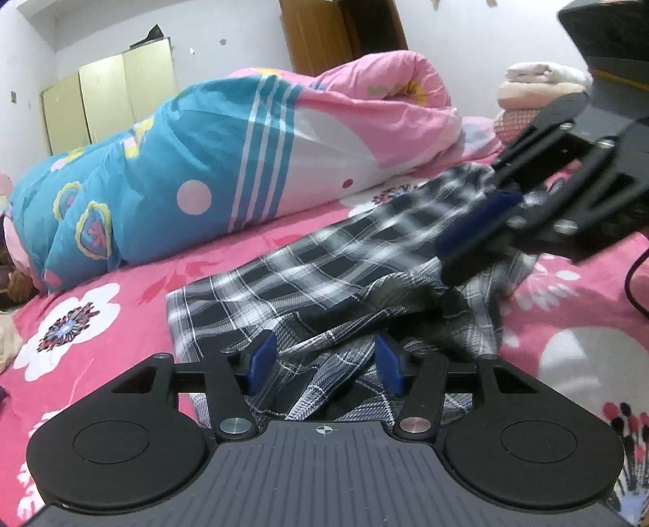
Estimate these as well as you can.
How far apart are the pink flowered bedsheet at <121, 300> and the black-and-white plaid garment at <308, 292> in real space, point to point? Measure in centimetres. Answer: 31.1
What's the camera depth reading for pixel <265, 51>? Measure in centimetres. Answer: 208.0
what is distance of the black-and-white plaid garment at <308, 292> to the camera
Measure in centimetres. Answer: 25.3
quick check: pixel <241, 103> or pixel <364, 519> closer to cam? Answer: pixel <364, 519>
If I drew a straight line from pixel <149, 79> to the rolled blue-and-pink quilt at <170, 170>, how long would it be? Measure in centimetres. Answer: 186.0
Pixel <266, 183> vs the pink flowered bedsheet at <121, 300>: how much deeper into the scene is the first? Measure in centimetres. Answer: 9.1
